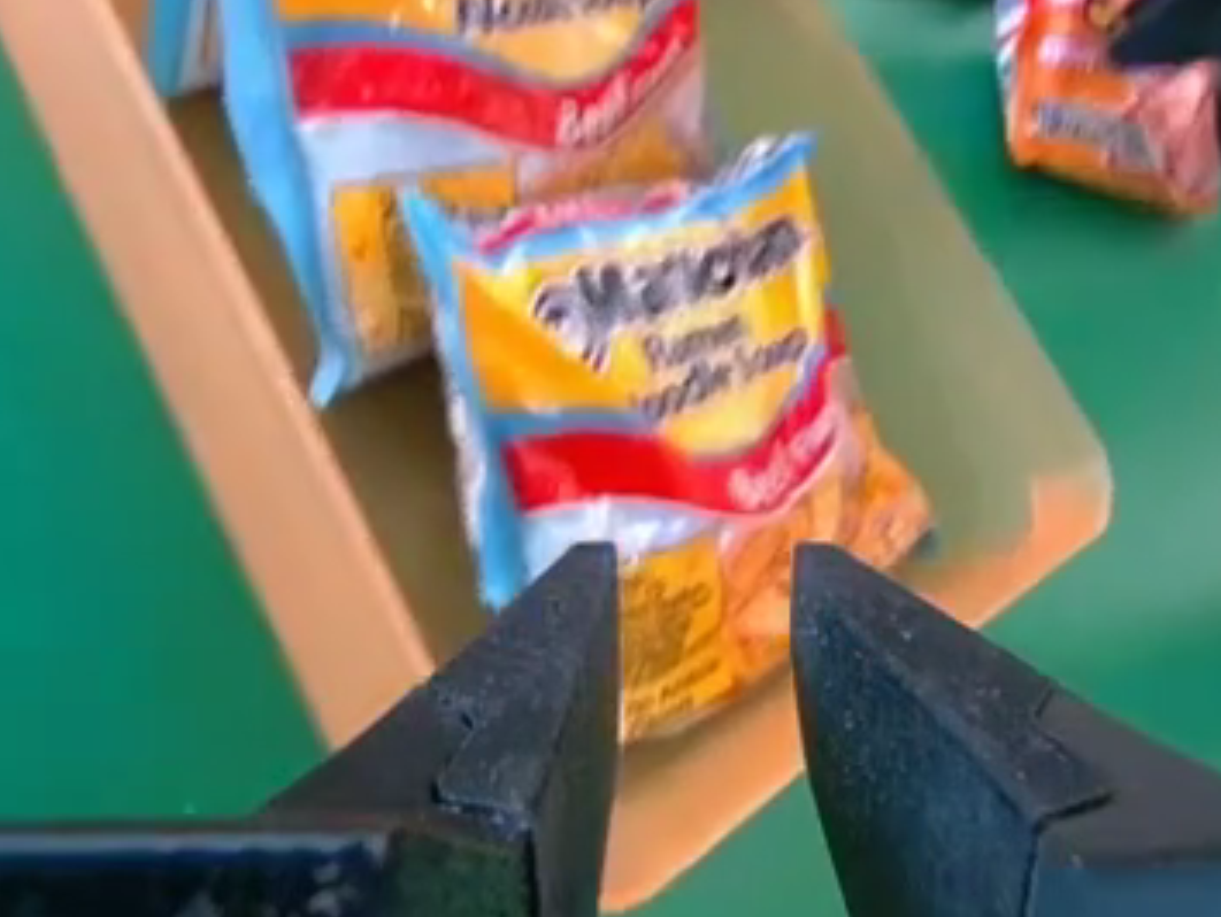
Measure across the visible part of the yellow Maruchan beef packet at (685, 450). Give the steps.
Physical size ≈ 10.5 cm
Edges: (634, 192), (733, 693)
Size in pixels = √((733 − 634)² + (693 − 192)²) = 511 px
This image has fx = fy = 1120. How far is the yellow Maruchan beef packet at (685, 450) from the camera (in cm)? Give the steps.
Depth = focal length × physical size / size in pixels = 1120 × 10.5 / 511 = 23.0 cm
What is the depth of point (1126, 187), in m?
0.45
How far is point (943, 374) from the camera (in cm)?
27.0
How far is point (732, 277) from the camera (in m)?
0.24
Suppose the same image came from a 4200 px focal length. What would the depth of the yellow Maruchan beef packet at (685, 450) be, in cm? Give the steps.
Depth = focal length × physical size / size in pixels = 4200 × 10.5 / 511 = 86.3 cm
